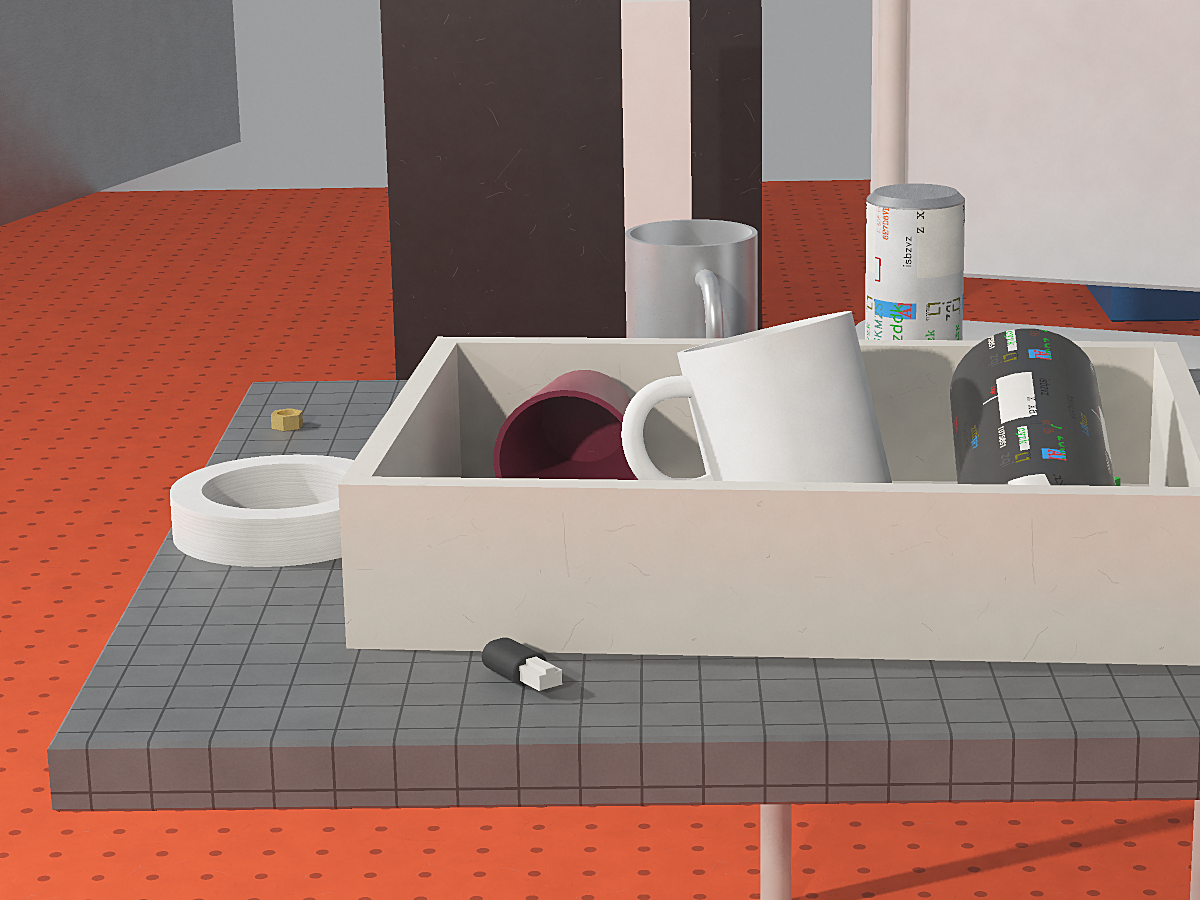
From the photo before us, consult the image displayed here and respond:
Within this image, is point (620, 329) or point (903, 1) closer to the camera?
point (903, 1)

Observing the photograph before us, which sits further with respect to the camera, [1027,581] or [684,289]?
[684,289]

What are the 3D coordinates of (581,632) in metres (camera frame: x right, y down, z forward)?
(-0.008, 0.079, 1.127)

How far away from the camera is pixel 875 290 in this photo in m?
1.416

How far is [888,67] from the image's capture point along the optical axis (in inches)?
97.86

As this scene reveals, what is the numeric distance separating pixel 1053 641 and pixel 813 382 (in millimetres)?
162

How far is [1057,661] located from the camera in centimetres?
110.8

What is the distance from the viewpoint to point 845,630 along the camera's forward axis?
1114mm

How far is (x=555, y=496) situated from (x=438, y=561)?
0.060m

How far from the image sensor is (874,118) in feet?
8.260

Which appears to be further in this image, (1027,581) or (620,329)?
(620,329)

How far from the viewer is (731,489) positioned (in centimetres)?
110.2

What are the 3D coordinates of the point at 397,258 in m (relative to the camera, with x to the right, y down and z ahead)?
(-0.315, -0.298, 4.060)

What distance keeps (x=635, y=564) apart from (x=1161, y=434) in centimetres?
31.3

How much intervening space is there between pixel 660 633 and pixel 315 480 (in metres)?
0.274

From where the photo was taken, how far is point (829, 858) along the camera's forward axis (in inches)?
96.85

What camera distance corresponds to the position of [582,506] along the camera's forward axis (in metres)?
1.111
